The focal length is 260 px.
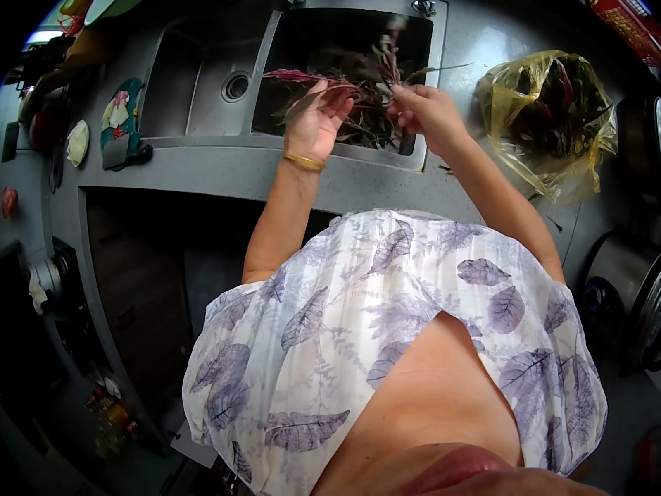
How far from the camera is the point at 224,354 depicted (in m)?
0.18

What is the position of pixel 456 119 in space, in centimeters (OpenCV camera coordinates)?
(14.6, -15.7, 25.1)

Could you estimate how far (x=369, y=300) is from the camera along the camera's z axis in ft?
0.59

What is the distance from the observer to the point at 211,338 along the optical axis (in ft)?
0.66

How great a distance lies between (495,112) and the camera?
281 mm

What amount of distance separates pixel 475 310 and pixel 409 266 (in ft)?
0.21

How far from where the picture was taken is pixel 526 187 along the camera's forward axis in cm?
37.4

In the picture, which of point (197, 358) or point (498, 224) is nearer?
point (197, 358)

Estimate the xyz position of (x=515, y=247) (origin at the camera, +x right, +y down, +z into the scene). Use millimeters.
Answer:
(191, -4, 216)

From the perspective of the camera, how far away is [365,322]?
0.548ft

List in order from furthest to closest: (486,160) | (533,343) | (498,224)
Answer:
(498,224)
(486,160)
(533,343)

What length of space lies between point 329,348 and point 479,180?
255 mm

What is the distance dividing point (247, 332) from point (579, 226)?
655 mm

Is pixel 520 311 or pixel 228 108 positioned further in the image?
pixel 228 108

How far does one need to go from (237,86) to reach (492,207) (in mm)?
809

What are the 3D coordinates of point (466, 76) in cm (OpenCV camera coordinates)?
(24.4, -32.8, 34.8)

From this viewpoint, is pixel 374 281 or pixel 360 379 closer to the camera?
pixel 360 379

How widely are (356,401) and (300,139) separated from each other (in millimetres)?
277

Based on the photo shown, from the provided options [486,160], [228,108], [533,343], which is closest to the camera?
[533,343]

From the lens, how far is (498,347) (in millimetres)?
143

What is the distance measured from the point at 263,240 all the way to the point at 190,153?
35.3 centimetres

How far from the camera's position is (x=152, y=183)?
1.727 feet

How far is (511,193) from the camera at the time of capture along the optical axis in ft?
0.82
